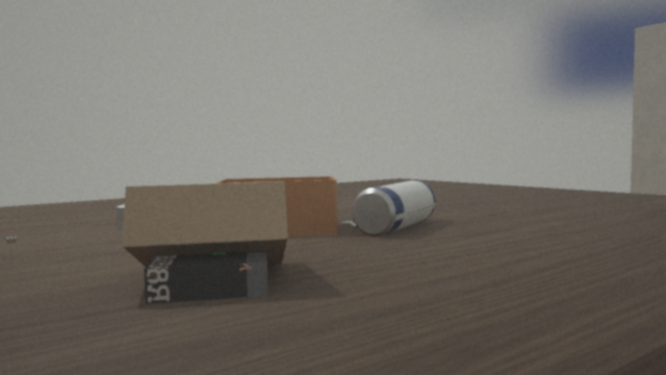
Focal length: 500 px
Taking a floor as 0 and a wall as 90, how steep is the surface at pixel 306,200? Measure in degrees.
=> 90°
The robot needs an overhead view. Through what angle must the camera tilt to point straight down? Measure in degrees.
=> 85°
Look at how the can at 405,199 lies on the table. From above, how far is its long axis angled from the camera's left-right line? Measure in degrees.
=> 59°
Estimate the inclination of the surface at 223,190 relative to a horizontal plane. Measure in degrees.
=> 66°
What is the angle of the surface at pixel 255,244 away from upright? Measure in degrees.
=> 64°
